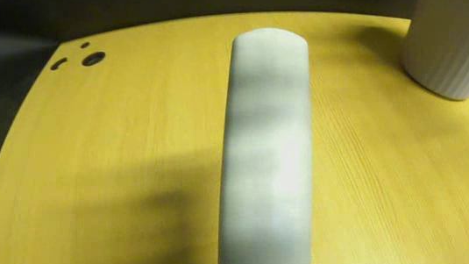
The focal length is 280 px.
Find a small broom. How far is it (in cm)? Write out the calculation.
Position in the image: (266, 169)
Endpoints: (219, 246), (311, 248)
Size in the image = sqrt((311 - 219)^2 + (248 - 246)^2) = 92 px
Actual size ≈ 3.7 cm
Depth = focal length * actual size / size in the image = 280 * 3.7 / 92 = 11.3 cm
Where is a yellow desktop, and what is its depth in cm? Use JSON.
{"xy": [126, 187], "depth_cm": 30.0}
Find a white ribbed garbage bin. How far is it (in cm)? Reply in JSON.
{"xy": [461, 43], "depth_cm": 33.2}
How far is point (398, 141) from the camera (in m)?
0.361
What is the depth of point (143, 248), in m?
0.257
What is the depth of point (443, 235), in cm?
27.1
